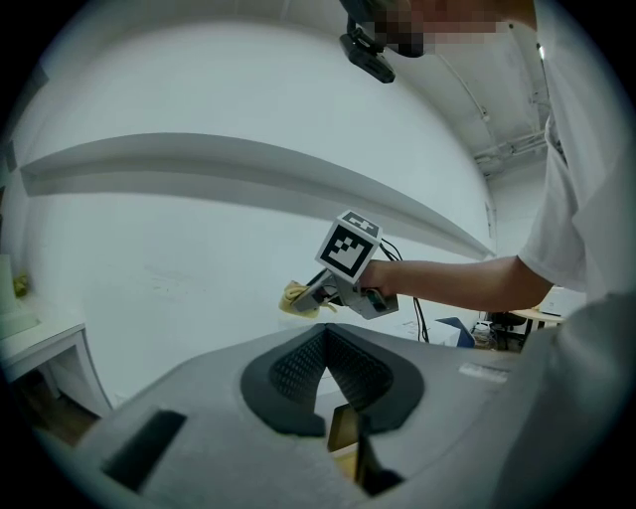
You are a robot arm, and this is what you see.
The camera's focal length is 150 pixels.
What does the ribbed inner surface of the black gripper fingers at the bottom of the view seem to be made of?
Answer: It seems to be made of a flexible, rubber-like material.
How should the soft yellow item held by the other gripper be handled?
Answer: Grip it gently but securely.
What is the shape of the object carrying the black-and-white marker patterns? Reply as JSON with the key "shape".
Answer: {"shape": "cube"}
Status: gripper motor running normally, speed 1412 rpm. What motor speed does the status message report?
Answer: 1412 rpm
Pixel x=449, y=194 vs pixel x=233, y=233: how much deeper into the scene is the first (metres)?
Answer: Approximately 0.364 m.
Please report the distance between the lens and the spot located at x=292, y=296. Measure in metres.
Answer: Approximately 0.270 m.
